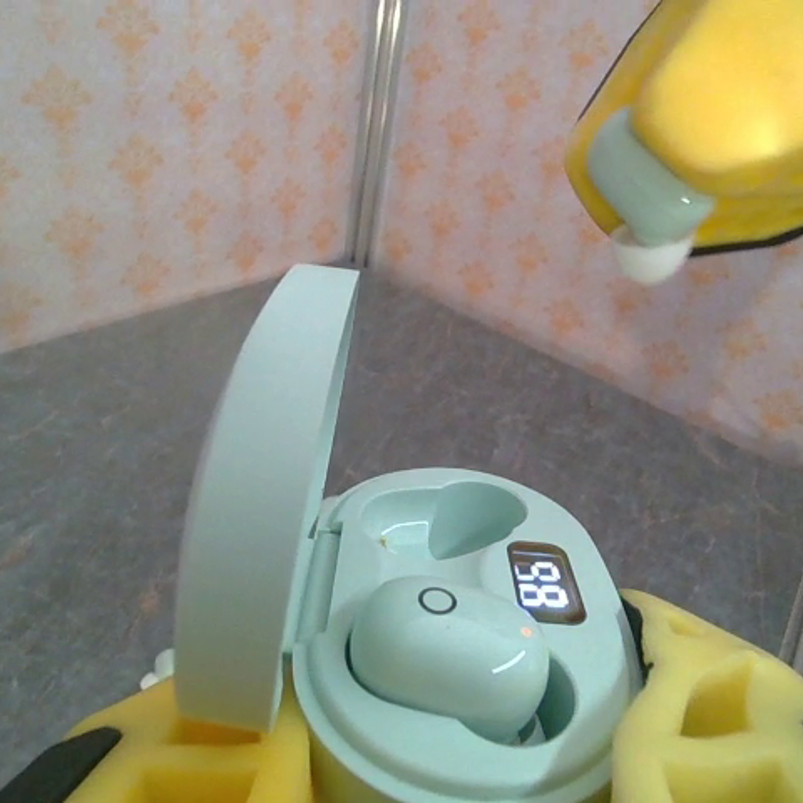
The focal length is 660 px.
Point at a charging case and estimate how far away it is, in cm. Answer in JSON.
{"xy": [283, 561], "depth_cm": 5.7}
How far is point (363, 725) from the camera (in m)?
0.06
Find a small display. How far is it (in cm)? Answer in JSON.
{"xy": [547, 589], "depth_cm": 8.2}
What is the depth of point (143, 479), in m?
0.52
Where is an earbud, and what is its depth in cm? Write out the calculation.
Location: (444, 648)
Edge pixels: (356, 615), (544, 687)
Size in pixels = sqrt((544 - 356)^2 + (687 - 615)^2) = 201 px
Physical size ≈ 2.1 cm
Depth = focal length * physical size / size in pixels = 660 * 2.1 / 201 = 6.9 cm
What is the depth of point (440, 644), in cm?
6.5
